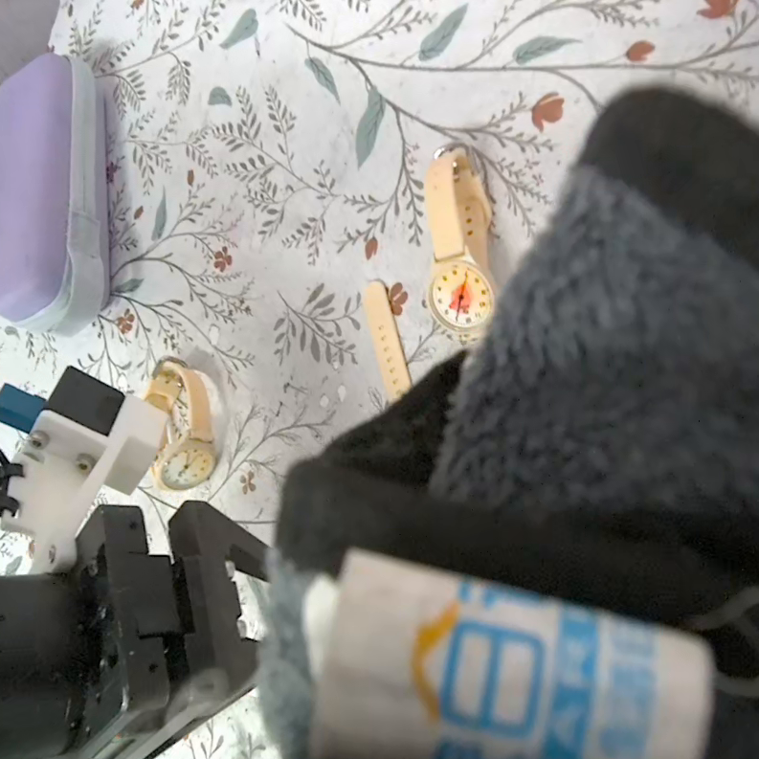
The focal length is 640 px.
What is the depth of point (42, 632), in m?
0.19
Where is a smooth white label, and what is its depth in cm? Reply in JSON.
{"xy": [479, 680], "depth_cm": 5.9}
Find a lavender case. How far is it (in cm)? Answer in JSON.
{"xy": [45, 285], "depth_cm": 40.0}
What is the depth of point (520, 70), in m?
0.30
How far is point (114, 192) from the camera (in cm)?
44.5
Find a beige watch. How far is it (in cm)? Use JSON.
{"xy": [460, 293], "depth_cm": 28.2}
